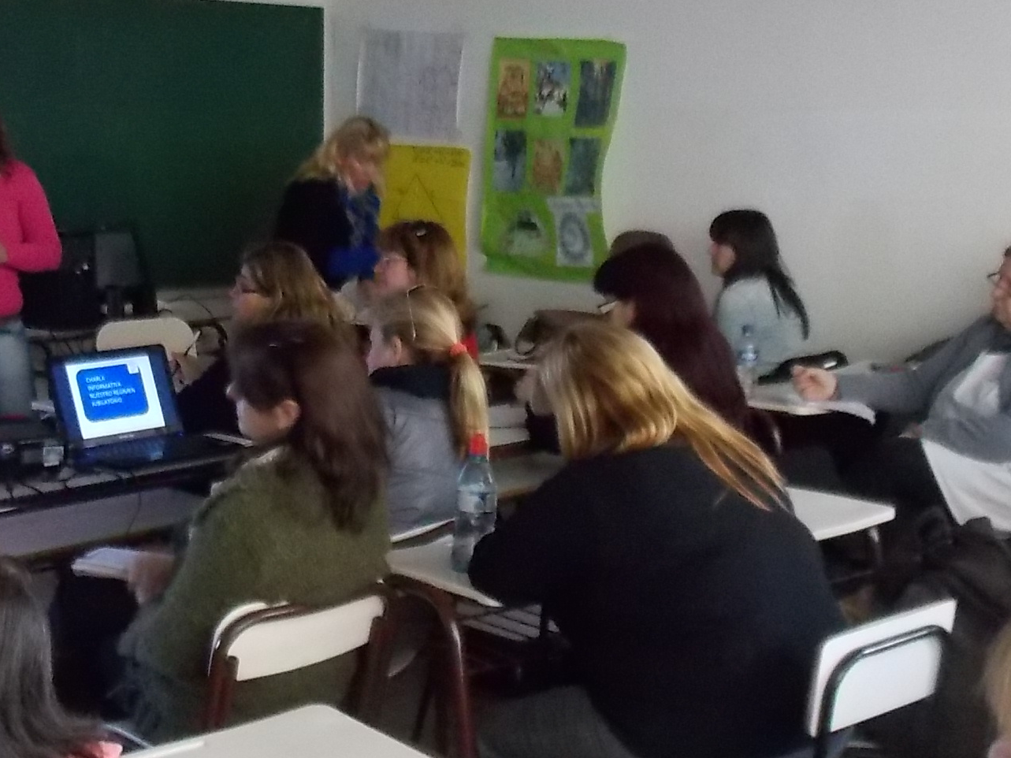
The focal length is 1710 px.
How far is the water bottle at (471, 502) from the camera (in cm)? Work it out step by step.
Edges: (478, 432), (467, 571)
Actual size ≈ 24.6 cm
Apparent size = √((478 − 467)² + (571 − 432)²) = 139 px
Distance = focal length × actual size ÷ apparent size = 1710 × 24.6 ÷ 139 = 302.6 cm
